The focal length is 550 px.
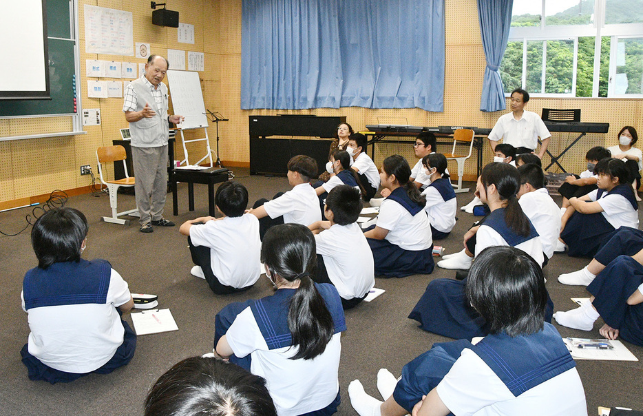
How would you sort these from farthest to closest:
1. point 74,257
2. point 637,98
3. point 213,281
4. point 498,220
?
point 637,98, point 213,281, point 498,220, point 74,257

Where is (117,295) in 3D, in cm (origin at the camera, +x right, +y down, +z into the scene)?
(-86, 37, 232)

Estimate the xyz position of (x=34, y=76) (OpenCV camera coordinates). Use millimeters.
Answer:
(-2849, -1310, 5465)

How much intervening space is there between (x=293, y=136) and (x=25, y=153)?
3.74 metres

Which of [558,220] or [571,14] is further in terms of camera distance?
[571,14]

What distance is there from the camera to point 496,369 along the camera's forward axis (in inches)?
53.7

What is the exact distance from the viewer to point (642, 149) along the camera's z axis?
283 inches

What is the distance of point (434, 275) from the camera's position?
3.94m

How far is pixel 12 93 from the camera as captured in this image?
5.28 metres

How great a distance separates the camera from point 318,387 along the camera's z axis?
1.92 m

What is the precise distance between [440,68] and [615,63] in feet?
7.36

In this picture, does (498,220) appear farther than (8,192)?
No

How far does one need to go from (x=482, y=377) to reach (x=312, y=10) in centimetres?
775

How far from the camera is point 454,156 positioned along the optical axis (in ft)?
24.6

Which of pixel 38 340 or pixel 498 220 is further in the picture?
pixel 498 220

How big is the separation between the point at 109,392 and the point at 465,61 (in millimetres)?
6721

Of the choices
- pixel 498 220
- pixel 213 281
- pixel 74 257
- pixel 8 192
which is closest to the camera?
pixel 74 257

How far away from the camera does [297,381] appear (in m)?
1.85

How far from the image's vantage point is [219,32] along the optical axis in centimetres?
912

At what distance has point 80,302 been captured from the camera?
2.24 metres

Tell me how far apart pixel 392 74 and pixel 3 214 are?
5307 millimetres

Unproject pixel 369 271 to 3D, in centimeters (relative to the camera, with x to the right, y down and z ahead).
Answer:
(27, 36, 313)

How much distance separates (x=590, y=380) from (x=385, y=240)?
1702 millimetres
